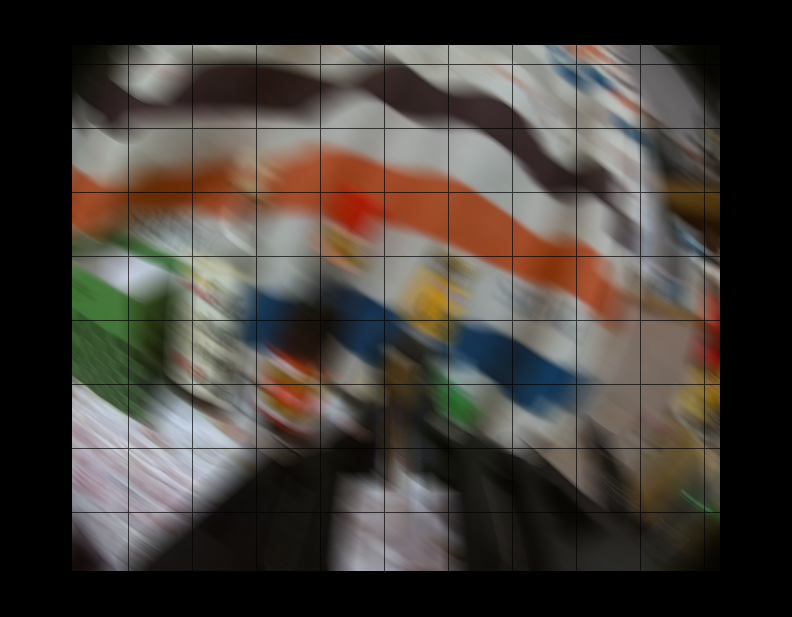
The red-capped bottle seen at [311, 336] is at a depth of 0.214 m.
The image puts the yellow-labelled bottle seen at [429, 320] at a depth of 0.232 m.
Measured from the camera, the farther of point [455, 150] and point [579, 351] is point [579, 351].
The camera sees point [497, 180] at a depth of 0.224 m.
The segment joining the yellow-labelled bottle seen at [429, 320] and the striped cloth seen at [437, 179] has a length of 0.139 m.
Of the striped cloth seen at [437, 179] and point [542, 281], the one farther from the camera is point [542, 281].
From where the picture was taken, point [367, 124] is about 0.190 m away.
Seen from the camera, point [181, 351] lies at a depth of 0.171 m.
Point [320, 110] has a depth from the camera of 0.186 m.
